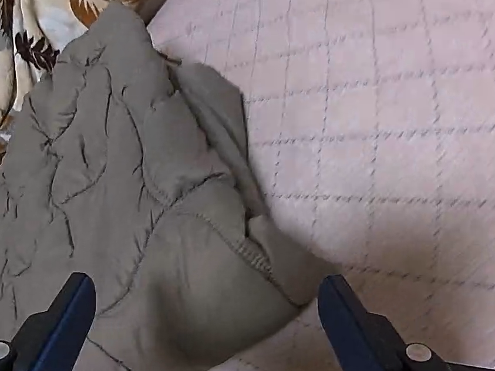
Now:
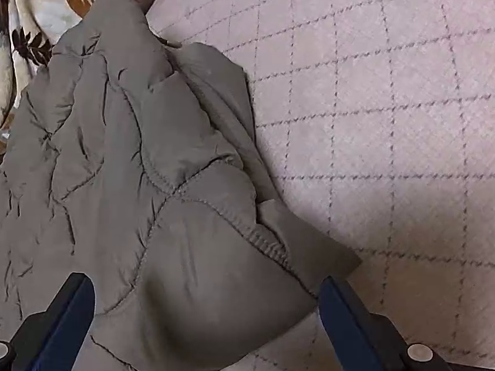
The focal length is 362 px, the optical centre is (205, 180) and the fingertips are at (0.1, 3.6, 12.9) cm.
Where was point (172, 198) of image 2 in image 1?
[169, 210]
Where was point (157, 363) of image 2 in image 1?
[148, 362]
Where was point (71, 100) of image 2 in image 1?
[73, 108]
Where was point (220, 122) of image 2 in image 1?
[215, 141]
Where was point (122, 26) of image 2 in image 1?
[127, 43]
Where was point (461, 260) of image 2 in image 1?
[430, 278]
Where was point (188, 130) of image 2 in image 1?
[186, 148]
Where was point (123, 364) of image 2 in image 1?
[116, 362]
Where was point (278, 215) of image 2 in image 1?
[265, 230]
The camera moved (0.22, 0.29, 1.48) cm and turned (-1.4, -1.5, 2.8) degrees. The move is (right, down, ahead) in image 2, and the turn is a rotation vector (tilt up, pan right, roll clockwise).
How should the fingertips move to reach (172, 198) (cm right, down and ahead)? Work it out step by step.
Same point in image 1: (169, 210)
Lens distortion: small
Corrected for the turn = (169, 210) rotated by (1.4, 1.5, -2.8) degrees = (180, 203)
Shift in x = 180 - 172 = 8 px, too small to triangulate
Depth by eye ≈ 15.6 cm
Right of the camera = (x - centre x) * depth / focal length = (172 - 205) * 15.6 / 362 = -1.4 cm
Down from the camera = (y - centre y) * depth / focal length = (198 - 180) * 15.6 / 362 = 0.8 cm
From the fingertips = (right, down, depth) - fingertips = (-1.4, 0.8, 15.6) - (0.1, 3.6, 12.9) = (-1.5, -2.8, 2.7) cm
Is that point where the fingertips would close? no
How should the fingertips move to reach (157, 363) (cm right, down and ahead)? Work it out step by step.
Same point in image 1: (148, 362)
Lens distortion: too large to triangulate
Depth by eye ≈ 15.3 cm
Right of the camera ≈ -2.3 cm
Down from the camera ≈ 8.5 cm
From the fingertips = (right, down, depth) - fingertips = (-2.3, 8.5, 15.3) - (0.1, 3.6, 12.9) = (-2.4, 4.9, 2.4) cm
Is that point where the fingertips would close? no
